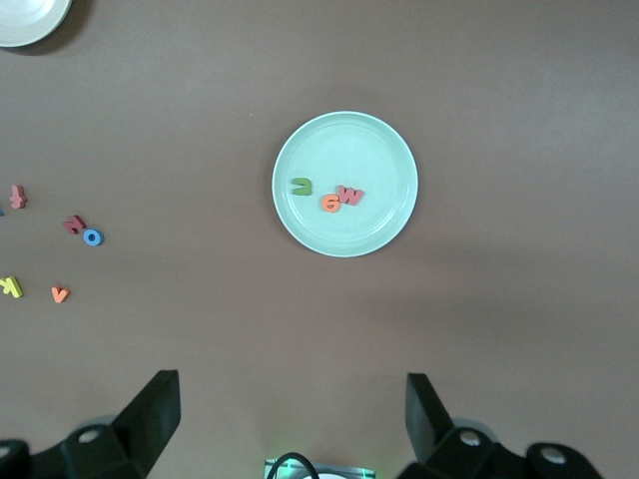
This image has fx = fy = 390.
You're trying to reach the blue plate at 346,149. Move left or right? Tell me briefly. Going by the photo, right.
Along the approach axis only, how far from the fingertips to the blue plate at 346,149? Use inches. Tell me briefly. Approx. 15.3 inches.
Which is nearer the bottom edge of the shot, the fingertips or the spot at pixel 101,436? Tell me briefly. The spot at pixel 101,436 is closer to the bottom edge than the fingertips.
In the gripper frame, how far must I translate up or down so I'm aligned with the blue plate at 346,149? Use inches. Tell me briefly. Should be 5.6 inches up.
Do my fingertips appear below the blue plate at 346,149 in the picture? Yes.
